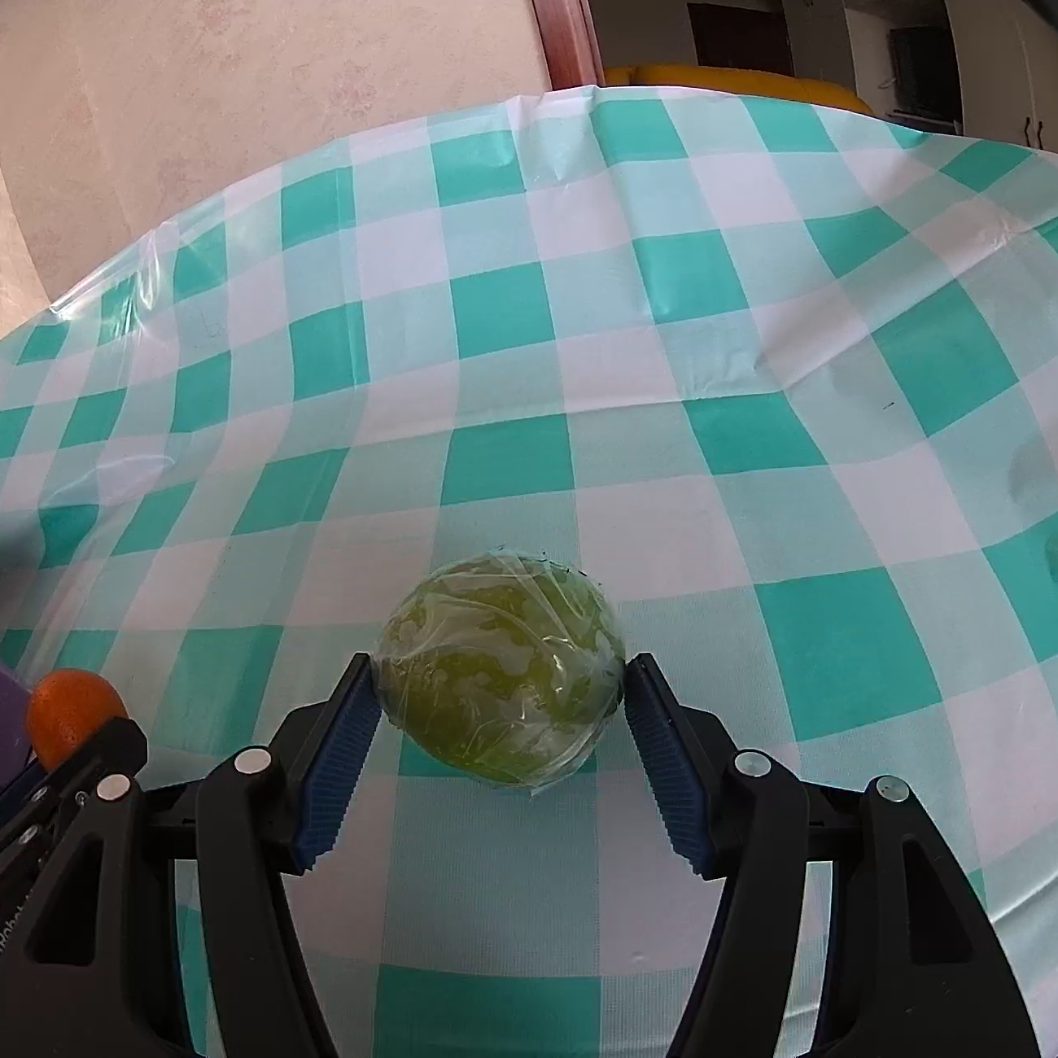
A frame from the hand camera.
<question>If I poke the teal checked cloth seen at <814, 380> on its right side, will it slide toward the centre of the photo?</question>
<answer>yes</answer>
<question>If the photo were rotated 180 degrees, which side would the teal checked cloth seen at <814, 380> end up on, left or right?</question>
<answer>left</answer>
